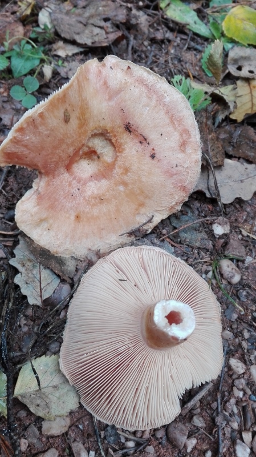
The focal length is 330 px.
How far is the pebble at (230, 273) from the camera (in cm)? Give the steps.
Opposite edges: (220, 260), (238, 282)
Actual size: about 2.6 cm
Size in the image = sqrt((238 - 220)^2 + (282 - 260)^2) = 28 px
Depth = focal length * actual size / size in the image = 330 * 2.6 / 28 = 30.6 cm
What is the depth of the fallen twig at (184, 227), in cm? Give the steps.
Opposite edges: (160, 238), (216, 217)
Actual size: about 5.2 cm
Size in the image = sqrt((216 - 160)^2 + (238 - 217)^2) = 60 px
Depth = focal length * actual size / size in the image = 330 * 5.2 / 60 = 28.6 cm
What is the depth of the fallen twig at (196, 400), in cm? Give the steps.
Opposite edges: (212, 382), (181, 414)
Actual size: about 3.7 cm
Size in the image = sqrt((212 - 181)^2 + (414 - 382)^2) = 45 px
Depth = focal length * actual size / size in the image = 330 * 3.7 / 45 = 27.1 cm
